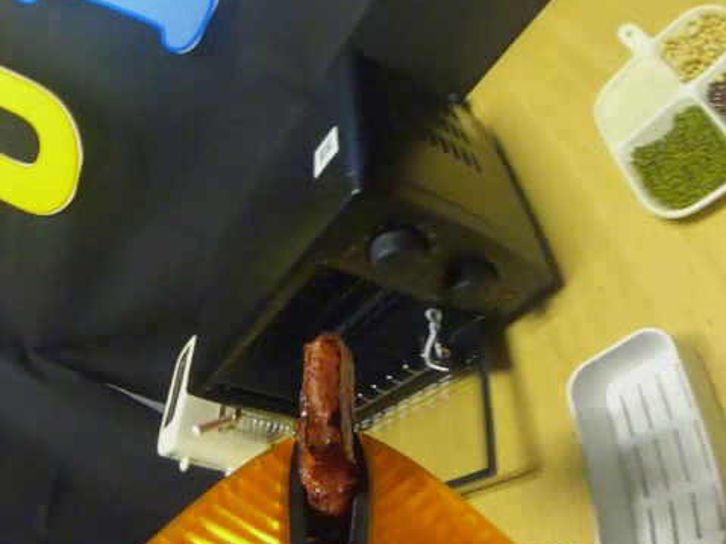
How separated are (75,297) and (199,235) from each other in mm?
334

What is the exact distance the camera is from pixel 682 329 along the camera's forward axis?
245mm

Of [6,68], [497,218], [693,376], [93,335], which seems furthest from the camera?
[93,335]

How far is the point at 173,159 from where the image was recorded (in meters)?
0.590

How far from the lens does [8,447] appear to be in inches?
34.66

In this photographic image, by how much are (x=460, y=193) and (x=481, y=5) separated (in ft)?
0.960

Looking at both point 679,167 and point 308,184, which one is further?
point 308,184

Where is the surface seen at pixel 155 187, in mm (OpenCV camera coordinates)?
(-289, -132, 621)

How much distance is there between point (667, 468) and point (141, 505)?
1.201 metres

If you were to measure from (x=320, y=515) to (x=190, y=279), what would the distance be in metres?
0.723

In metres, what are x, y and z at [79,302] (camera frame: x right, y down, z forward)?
(-0.531, 0.075, 0.802)

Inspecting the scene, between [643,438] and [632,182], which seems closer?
[643,438]

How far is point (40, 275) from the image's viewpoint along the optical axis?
74.8cm

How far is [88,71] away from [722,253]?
66.4 centimetres

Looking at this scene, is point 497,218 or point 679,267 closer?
point 679,267

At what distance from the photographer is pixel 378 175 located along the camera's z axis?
276 mm

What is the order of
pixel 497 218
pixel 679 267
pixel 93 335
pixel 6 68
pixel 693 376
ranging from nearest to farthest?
pixel 693 376, pixel 679 267, pixel 497 218, pixel 6 68, pixel 93 335

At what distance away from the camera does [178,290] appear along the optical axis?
2.580ft

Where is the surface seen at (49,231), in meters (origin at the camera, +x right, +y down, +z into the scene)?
(-0.514, -0.068, 0.674)

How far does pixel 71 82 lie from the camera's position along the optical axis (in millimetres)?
488

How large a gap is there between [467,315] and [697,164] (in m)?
0.209

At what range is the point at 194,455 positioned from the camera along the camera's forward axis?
0.632 m

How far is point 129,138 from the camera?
1.839 ft
